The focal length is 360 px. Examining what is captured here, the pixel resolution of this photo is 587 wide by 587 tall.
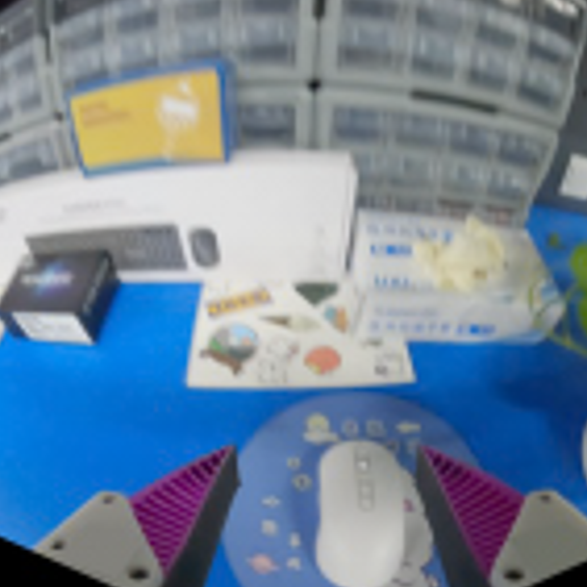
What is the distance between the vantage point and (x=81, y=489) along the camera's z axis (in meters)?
0.239

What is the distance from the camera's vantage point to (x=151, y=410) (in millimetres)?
295

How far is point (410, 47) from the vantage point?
26.5 centimetres

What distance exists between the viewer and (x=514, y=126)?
309 millimetres

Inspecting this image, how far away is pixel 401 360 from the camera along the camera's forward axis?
32.8cm

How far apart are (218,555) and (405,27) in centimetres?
46.2

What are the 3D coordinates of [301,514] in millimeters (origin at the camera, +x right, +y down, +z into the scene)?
(3, 161, 232)

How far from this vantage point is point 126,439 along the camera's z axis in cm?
27.6

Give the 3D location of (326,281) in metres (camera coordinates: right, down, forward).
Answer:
(0.036, -0.014, 0.395)

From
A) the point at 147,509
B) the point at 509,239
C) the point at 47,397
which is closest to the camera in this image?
the point at 147,509

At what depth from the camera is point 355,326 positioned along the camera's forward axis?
0.343m

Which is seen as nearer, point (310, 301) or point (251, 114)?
point (251, 114)

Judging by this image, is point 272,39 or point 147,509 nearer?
point 147,509

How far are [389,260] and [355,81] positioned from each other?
0.174 metres

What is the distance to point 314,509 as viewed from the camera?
0.234m

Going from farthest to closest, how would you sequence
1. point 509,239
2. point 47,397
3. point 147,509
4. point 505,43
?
point 509,239, point 47,397, point 505,43, point 147,509

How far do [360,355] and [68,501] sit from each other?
12.03 inches

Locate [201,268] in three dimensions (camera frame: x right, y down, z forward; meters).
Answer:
(-0.099, -0.028, 0.385)

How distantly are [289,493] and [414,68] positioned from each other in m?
0.381

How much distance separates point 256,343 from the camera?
0.343 meters

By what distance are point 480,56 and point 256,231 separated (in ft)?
0.939

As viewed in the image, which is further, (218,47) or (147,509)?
(218,47)

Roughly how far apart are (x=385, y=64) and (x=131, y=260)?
1.079 feet
